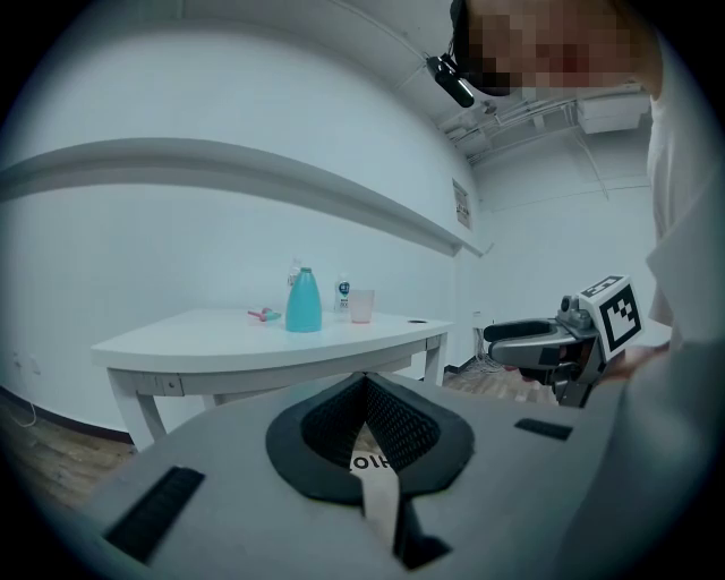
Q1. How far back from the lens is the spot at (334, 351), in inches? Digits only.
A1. 10.7

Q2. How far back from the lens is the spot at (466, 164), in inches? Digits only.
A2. 80.4

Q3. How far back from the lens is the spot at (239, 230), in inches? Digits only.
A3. 27.2

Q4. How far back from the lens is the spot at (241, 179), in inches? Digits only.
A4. 26.6

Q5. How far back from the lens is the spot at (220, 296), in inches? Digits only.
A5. 25.4

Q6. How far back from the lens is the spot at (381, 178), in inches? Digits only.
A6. 39.4

